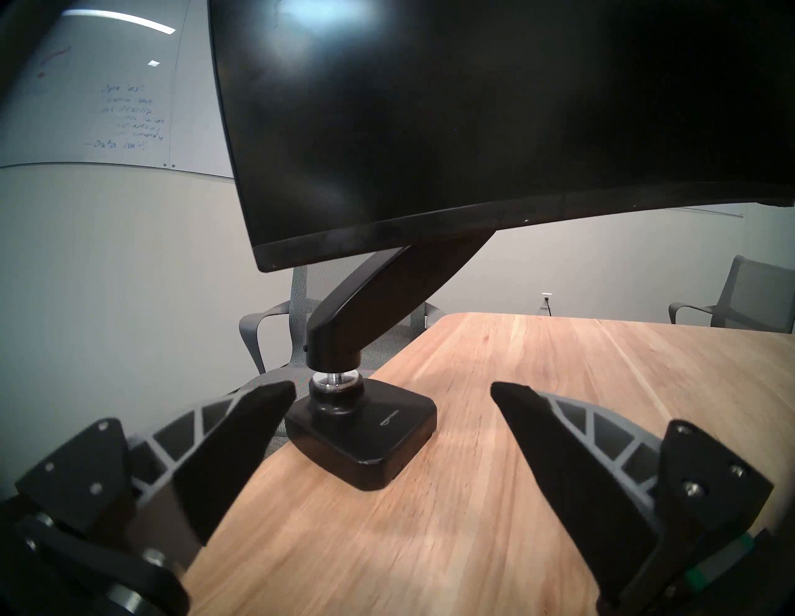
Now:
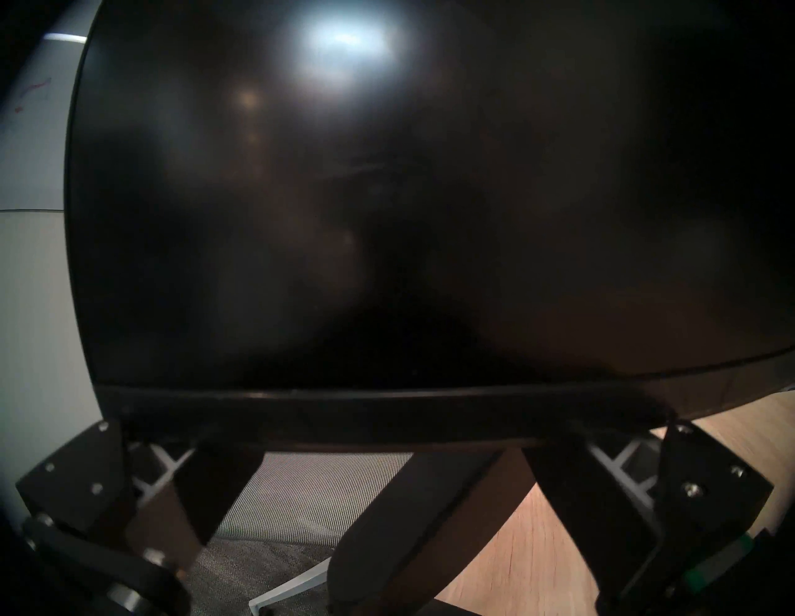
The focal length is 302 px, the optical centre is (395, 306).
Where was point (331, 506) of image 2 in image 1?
hidden
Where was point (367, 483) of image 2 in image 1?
hidden
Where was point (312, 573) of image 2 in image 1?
hidden
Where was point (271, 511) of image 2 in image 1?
hidden
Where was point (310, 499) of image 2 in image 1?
hidden
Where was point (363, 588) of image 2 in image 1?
[326, 314]
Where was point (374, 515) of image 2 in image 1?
[339, 287]
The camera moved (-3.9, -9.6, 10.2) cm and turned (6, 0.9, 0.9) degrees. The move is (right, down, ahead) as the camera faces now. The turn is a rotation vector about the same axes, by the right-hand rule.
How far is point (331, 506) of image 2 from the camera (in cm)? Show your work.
Match in image 1: hidden, so can't triangulate
Estimated depth ≈ 59.9 cm
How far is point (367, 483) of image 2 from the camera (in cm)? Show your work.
Match in image 1: hidden, so can't triangulate
Estimated depth ≈ 63.6 cm
